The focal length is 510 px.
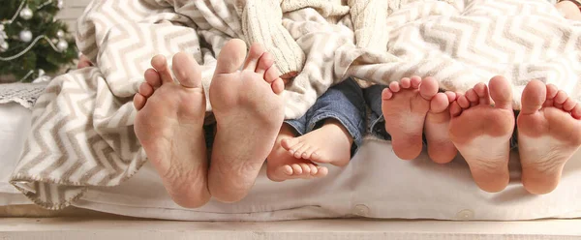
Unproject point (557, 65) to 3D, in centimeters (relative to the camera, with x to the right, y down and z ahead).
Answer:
(38, -8, 74)

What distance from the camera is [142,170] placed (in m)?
0.78

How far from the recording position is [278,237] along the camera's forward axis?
691 mm

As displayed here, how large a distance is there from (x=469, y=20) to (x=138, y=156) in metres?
0.56

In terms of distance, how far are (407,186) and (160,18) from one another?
1.82ft

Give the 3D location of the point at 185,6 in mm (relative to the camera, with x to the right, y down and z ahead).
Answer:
(-199, -216, 970)

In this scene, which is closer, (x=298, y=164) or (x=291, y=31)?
(x=298, y=164)

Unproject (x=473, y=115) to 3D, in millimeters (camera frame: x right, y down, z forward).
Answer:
(217, -5, 610)

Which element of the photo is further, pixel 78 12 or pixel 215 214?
pixel 78 12

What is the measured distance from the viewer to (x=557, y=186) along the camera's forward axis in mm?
704

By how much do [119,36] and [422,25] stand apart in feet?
1.71

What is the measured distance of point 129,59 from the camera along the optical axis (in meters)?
0.86

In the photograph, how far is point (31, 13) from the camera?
5.65 ft

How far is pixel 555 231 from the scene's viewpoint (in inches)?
26.8

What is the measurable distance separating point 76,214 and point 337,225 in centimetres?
42

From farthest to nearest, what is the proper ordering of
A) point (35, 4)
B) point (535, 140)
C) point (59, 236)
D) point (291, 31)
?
point (35, 4) > point (291, 31) > point (59, 236) > point (535, 140)

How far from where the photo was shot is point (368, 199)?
2.43ft

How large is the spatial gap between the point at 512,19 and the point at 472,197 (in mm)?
314

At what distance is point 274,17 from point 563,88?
458 mm

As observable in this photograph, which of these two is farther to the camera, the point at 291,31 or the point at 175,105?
the point at 291,31

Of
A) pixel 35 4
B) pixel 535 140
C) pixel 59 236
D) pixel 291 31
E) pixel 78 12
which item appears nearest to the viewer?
pixel 535 140

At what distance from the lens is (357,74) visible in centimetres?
78

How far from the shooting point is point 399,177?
73cm
